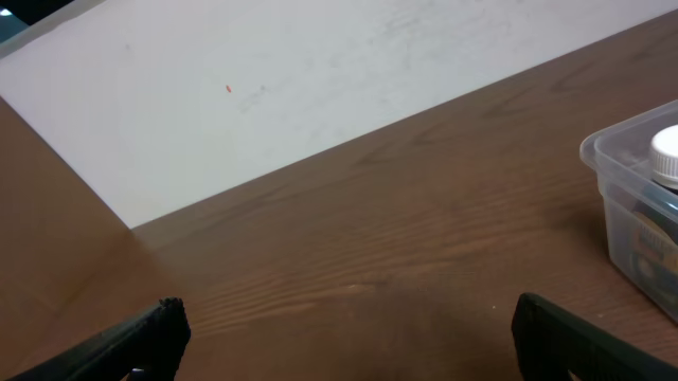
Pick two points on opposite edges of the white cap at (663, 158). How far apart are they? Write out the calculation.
True span ≈ 2.9 cm
Opposite edges: (663, 129), (663, 185)
Span in the image = 185 - 129 = 56 px
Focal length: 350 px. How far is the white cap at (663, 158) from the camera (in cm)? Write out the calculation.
Distance = focal length * true span / span in the image = 350 * 2.9 / 56 = 18.1 cm
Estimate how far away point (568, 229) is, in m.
0.287
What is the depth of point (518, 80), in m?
0.549
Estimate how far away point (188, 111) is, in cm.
61.2
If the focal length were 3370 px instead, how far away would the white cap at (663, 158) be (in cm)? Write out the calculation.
Distance = focal length * true span / span in the image = 3370 * 2.9 / 56 = 174.5 cm
